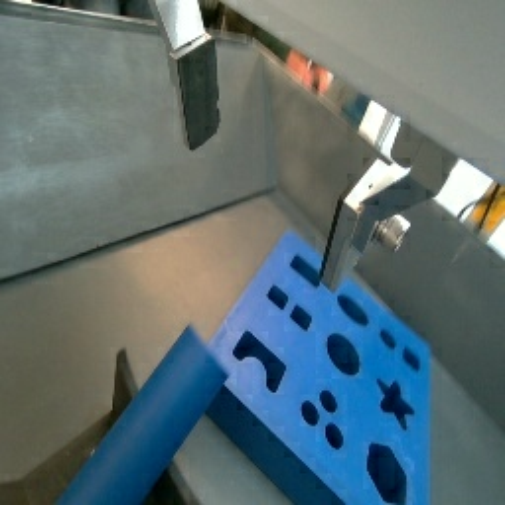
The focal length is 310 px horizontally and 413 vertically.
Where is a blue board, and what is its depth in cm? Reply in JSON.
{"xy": [324, 391], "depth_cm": 31.4}
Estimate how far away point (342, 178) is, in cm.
54.4
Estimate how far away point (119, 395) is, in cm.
24.9
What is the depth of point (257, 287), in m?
0.365
